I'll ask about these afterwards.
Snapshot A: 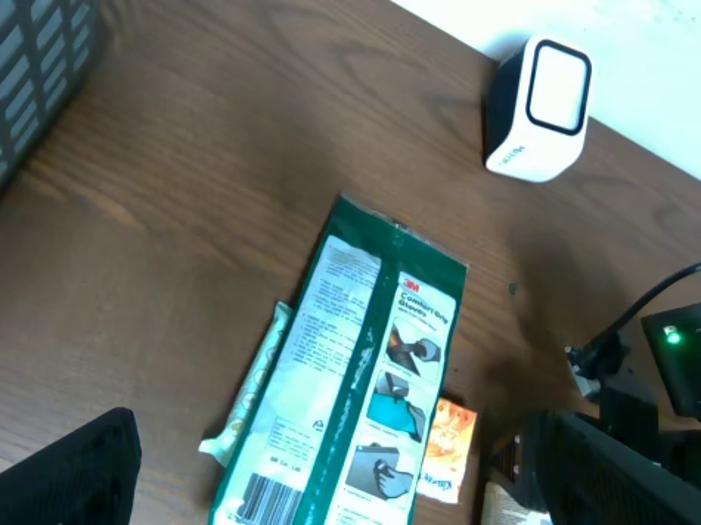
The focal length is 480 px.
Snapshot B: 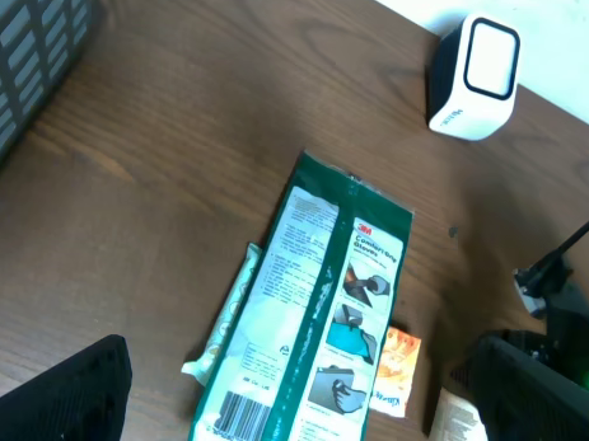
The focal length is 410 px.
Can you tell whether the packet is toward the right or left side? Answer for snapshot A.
left
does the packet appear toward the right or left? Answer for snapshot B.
left
